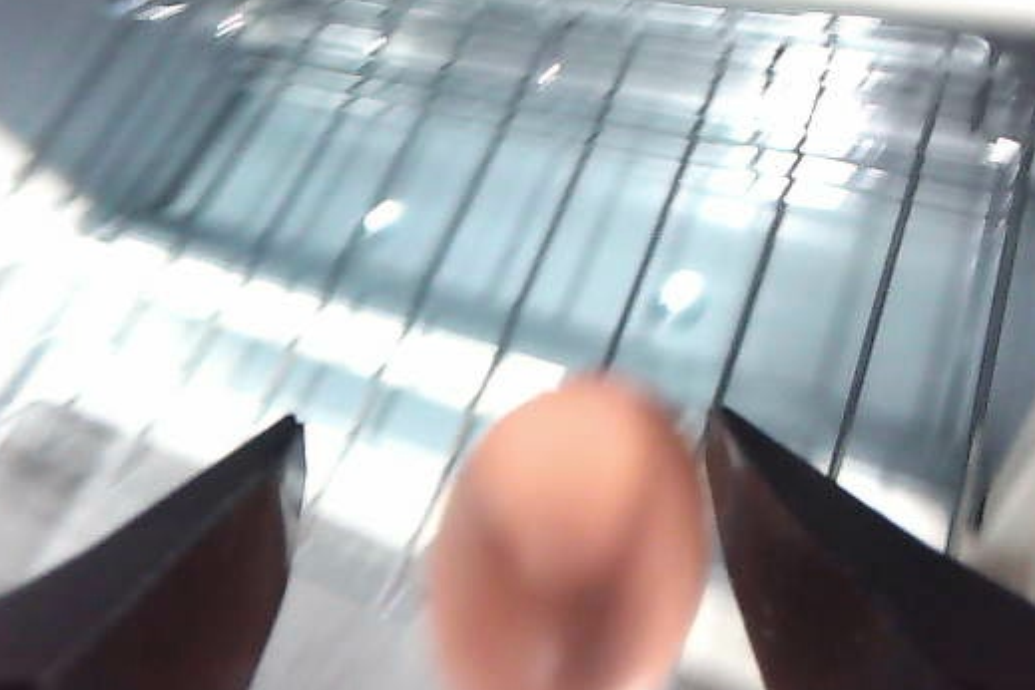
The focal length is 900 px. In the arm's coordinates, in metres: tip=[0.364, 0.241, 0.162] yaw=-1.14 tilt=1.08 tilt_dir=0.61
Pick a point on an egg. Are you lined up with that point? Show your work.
Egg: pixel (569, 537)
Spot straight below the gripper: (539, 479)
Offset right in the picture ≈ 0.004 m
Offset up in the picture ≈ -0.010 m
Picture right, in the arm's axes = (cos(yaw), sin(yaw)) = (cos(-1.14), sin(-1.14)) = (0.418, -0.909)
Picture up, in the arm's axes = (-sin(yaw), cos(yaw)) = (0.909, 0.418)
Move = offset right · picture right + offset up · picture up = 0.004 · (0.418, -0.909) + (-0.010) · (0.909, 0.418) = (-0.007, -0.008) m
Target = tip + move = (0.364, 0.241) + (-0.007, -0.008) = (0.357, 0.233) m
Distance to move = √((-0.007)² + (-0.008)²) = 0.011 m
Lined up (within 0.02 m)? 0.011 < 0.02, so yes
